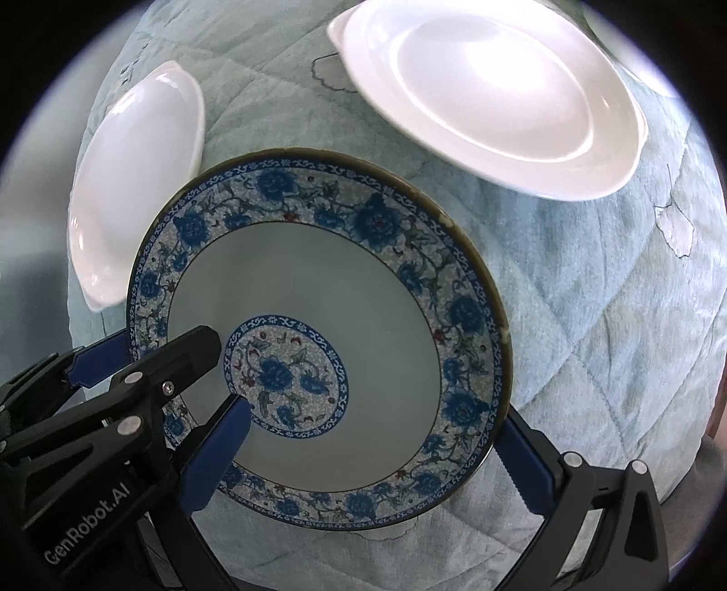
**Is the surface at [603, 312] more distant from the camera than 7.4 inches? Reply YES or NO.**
NO

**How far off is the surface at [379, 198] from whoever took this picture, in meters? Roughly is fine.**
roughly 0.08 meters

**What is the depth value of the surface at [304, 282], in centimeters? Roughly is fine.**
roughly 9 centimeters

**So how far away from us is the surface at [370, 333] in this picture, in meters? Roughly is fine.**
roughly 0.09 meters

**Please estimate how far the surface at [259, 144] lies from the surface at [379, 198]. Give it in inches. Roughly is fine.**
roughly 4 inches

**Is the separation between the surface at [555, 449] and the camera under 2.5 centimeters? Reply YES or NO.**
NO

